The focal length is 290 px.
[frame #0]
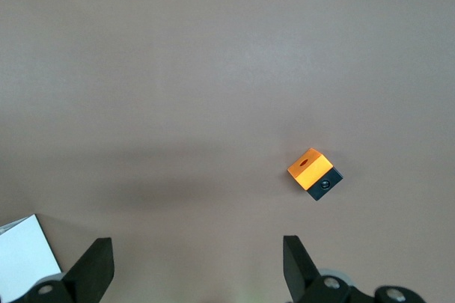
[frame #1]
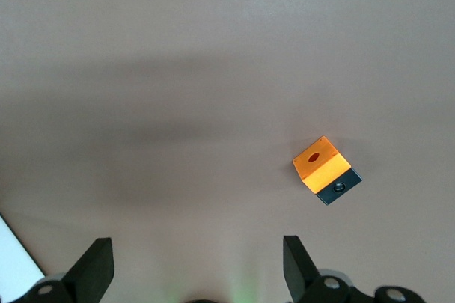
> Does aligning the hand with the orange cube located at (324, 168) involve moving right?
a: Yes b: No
a: Yes
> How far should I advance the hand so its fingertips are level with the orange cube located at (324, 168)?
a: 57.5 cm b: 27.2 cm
b: 27.2 cm
